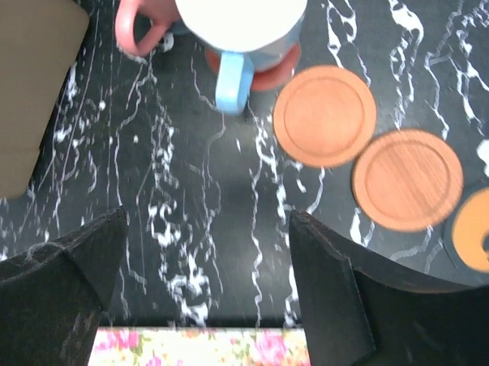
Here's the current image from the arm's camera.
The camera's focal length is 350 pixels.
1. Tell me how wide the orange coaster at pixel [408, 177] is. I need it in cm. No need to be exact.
Around 9 cm
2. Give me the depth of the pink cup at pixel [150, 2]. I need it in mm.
Around 252 mm
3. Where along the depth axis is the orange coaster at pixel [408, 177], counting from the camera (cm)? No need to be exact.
Around 30 cm
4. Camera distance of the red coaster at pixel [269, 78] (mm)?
Around 320 mm
